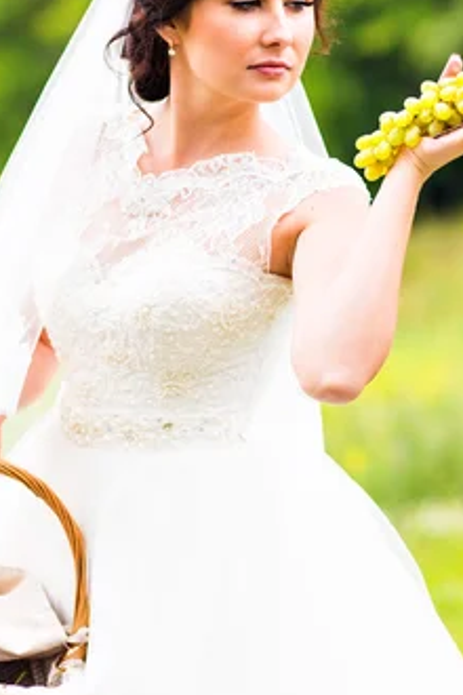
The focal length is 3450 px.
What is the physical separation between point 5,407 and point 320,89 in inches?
458

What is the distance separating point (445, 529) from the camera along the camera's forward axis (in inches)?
465

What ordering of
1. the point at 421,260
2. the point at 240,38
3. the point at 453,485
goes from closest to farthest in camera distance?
the point at 240,38 < the point at 453,485 < the point at 421,260

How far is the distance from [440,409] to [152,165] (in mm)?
9000

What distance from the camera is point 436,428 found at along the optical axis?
13.3 meters

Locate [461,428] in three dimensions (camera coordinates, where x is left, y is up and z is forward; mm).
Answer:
(-885, -311, 13277)

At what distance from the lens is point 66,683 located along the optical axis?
14.5 ft

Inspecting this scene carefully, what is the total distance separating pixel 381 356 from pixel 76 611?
0.68 meters

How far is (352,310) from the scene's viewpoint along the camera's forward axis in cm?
406

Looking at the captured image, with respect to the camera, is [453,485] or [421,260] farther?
[421,260]

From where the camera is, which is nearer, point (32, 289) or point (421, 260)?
point (32, 289)

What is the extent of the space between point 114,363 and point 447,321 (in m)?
11.9

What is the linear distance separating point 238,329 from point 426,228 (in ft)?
39.9

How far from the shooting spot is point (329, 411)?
13961mm

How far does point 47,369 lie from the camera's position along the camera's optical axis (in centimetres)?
544

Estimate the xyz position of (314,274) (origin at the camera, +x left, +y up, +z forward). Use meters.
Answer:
(-0.10, 0.09, 4.35)

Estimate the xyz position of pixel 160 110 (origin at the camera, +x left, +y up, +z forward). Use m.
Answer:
(0.11, 0.37, 5.34)

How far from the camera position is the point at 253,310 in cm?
475

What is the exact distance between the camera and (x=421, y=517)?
1195 centimetres

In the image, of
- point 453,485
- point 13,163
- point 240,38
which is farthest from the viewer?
point 453,485

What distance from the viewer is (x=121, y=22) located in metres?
5.45

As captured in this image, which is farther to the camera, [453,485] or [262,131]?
[453,485]

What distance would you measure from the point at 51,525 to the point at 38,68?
1312 centimetres
